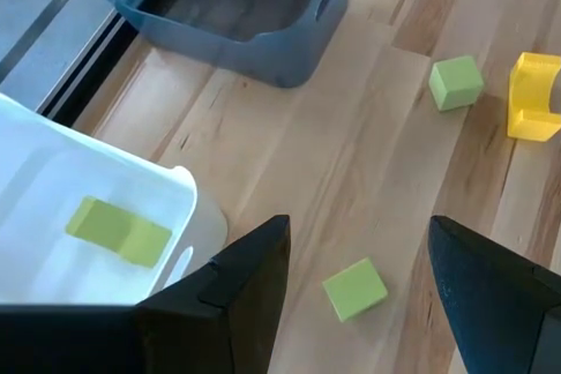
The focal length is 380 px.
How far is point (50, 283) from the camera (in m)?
0.282
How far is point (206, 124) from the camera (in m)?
0.325
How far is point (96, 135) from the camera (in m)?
0.331
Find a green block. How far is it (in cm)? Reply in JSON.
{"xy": [120, 232], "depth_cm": 27.7}
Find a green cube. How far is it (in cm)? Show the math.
Pixel: (353, 289)
Edge pixels: (331, 303), (379, 276)
Size in pixels = √((379 - 331)² + (303 - 276)²) = 55 px
Physical size ≈ 3.7 cm
Distance from the camera = focal length × physical size / size in pixels = 380 × 3.7 / 55 = 25.6 cm
